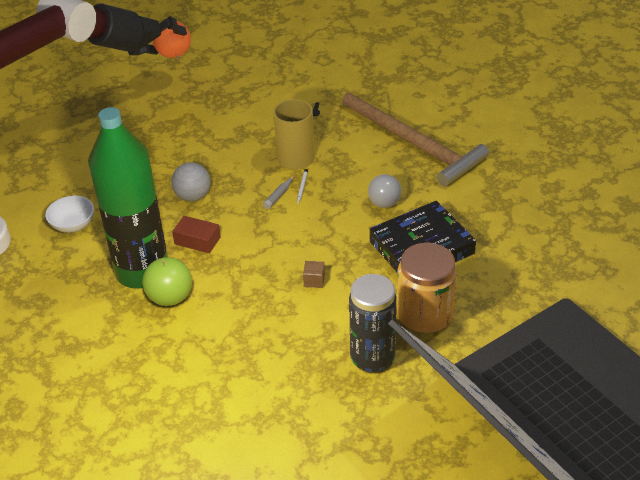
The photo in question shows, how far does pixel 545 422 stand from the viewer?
4.731 ft

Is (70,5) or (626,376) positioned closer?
(626,376)

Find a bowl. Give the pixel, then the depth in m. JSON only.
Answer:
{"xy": [70, 213], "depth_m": 1.799}

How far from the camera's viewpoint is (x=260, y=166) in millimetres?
1881

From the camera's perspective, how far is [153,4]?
2293 mm

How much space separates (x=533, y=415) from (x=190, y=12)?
1233 mm

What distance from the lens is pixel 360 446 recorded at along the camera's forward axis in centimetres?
143.9

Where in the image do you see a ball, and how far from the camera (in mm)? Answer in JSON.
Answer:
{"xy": [384, 191], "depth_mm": 1750}

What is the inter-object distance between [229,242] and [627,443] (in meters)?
0.703

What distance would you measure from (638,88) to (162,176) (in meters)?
0.916

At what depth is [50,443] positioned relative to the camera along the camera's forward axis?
4.791 ft

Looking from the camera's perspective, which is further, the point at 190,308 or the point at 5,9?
the point at 5,9

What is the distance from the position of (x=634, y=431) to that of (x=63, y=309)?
0.867 meters

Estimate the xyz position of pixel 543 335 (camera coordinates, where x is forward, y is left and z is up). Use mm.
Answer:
(1557, -330, -141)

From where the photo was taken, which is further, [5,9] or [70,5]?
[5,9]

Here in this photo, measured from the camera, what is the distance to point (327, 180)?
184.7 centimetres

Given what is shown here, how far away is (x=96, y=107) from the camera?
2026 millimetres

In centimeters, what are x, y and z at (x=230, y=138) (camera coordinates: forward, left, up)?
(194.2, 16.5, 18.7)

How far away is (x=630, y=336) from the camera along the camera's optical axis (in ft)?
5.135
